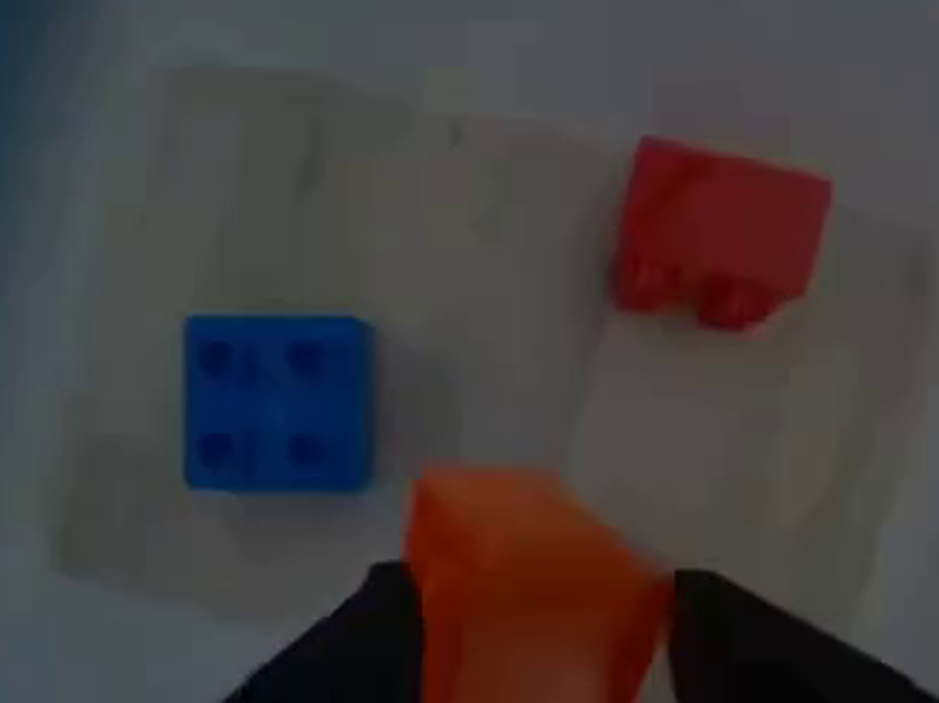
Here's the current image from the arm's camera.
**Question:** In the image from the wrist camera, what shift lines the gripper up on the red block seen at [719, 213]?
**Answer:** 28 mm right; 41 mm up

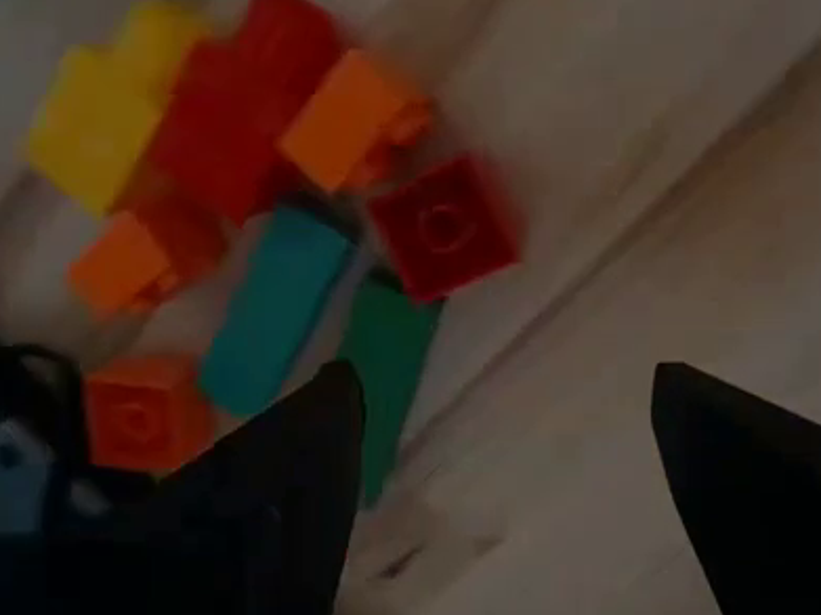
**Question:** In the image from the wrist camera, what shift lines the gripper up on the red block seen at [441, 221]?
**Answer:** 14 mm left; 7 mm up

